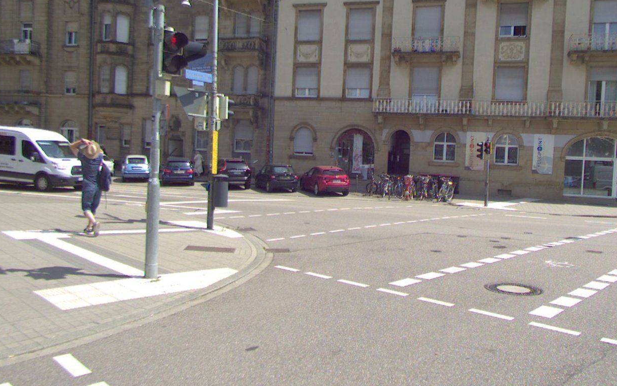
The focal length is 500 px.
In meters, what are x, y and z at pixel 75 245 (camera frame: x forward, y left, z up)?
(8.82, 3.94, -0.85)

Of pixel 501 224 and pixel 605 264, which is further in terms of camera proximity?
pixel 501 224

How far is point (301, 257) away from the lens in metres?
8.73

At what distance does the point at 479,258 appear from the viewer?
8855 millimetres

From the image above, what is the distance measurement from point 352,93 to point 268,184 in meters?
8.96

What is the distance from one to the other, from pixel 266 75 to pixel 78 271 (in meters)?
27.9

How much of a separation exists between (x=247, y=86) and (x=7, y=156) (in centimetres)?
1653

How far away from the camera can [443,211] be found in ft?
62.8

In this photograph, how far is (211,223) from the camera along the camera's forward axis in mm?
12435

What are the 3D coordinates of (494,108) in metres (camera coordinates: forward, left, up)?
(28.34, -10.86, 4.73)

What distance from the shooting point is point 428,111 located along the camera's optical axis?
29342mm

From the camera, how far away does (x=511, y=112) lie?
91.7 ft

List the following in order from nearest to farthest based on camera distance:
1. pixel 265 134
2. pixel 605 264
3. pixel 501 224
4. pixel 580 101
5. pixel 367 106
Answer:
pixel 605 264, pixel 501 224, pixel 580 101, pixel 367 106, pixel 265 134

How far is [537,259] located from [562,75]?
22.5 metres

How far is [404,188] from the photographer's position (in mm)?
26593

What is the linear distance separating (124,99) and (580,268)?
3497 cm

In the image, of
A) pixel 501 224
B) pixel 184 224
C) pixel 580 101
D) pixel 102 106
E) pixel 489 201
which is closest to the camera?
pixel 184 224

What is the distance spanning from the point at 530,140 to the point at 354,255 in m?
22.8

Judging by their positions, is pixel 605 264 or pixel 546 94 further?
pixel 546 94

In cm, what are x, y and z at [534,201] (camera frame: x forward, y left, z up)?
(2586, -1204, -45)

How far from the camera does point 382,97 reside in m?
30.2

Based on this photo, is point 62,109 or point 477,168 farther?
point 62,109

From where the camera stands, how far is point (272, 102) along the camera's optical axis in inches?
1320
